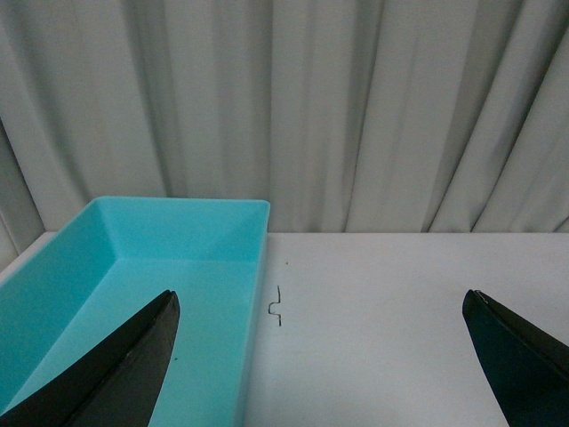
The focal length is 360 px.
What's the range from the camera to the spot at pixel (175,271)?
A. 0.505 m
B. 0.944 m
A
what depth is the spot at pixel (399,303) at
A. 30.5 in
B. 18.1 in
B
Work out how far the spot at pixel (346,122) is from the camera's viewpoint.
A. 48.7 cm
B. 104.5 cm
A
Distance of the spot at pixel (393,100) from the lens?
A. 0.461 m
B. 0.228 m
A
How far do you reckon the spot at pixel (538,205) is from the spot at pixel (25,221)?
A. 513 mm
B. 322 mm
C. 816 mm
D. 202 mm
C
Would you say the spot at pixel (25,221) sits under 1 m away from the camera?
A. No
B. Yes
B
